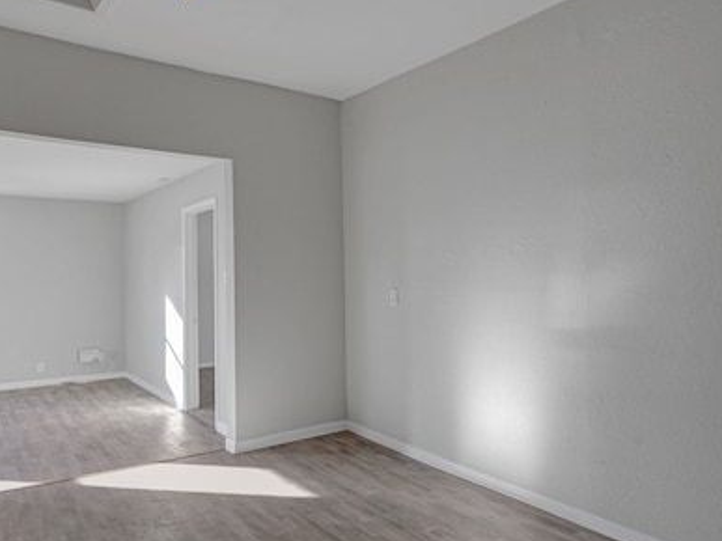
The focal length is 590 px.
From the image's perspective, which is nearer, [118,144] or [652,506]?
[652,506]

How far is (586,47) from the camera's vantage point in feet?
9.75

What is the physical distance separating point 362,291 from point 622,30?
2467 mm

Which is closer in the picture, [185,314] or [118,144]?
[118,144]

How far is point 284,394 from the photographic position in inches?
174

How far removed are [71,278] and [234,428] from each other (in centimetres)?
446

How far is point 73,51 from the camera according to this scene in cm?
353

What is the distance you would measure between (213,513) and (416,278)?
1934 mm

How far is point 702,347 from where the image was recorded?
2510 mm

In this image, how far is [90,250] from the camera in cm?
767

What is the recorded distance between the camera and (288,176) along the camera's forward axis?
14.7ft

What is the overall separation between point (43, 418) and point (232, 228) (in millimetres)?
2868

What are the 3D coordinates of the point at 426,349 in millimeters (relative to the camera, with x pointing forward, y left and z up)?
(3956, -436, -537)

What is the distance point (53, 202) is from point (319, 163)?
4.50 m

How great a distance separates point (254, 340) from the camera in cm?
429

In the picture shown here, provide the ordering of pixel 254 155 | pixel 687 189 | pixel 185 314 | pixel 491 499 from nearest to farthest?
pixel 687 189
pixel 491 499
pixel 254 155
pixel 185 314

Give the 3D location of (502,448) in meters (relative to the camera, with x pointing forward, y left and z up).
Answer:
(3.40, -0.82, -1.03)

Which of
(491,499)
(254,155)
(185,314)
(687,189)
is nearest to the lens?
(687,189)

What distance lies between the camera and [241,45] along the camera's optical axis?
361cm

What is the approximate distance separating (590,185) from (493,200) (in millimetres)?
626

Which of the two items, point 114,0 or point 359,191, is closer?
point 114,0

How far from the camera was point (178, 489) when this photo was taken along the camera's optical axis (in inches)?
138

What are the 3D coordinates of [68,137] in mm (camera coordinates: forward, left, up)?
(3492, 1732, 784)
